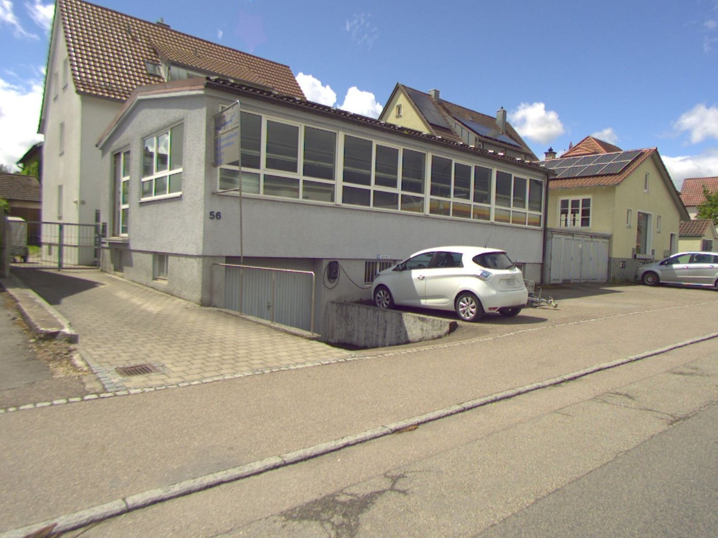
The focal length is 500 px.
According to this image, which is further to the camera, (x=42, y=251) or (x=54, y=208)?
(x=42, y=251)

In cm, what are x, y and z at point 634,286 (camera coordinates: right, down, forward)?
(1131, 69, 2025)

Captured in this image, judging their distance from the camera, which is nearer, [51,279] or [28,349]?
[28,349]

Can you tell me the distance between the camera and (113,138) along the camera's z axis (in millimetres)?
16123

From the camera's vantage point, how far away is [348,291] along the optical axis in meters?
13.2

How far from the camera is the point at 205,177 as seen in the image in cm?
1054

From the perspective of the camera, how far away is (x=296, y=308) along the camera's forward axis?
1263cm

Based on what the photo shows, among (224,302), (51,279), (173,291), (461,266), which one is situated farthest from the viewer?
(51,279)

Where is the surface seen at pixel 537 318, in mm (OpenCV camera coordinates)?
(3896, 1033, 10781)

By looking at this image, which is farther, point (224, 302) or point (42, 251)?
point (42, 251)

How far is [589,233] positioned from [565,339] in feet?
47.6

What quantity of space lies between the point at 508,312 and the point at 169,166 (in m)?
8.84

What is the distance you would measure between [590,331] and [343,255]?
6224 millimetres

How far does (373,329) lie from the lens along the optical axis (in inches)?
454

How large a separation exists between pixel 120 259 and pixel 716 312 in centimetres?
1710

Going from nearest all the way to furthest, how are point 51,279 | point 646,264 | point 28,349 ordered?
point 28,349
point 51,279
point 646,264

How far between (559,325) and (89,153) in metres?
18.4

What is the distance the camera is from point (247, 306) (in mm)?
11749

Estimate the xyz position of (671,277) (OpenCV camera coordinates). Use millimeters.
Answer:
(13636, 367, 21544)

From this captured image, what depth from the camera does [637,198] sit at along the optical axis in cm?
2373

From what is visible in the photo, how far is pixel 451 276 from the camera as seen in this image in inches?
421

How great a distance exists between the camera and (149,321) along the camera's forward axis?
8.67 metres

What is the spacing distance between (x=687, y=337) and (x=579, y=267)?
12.0m
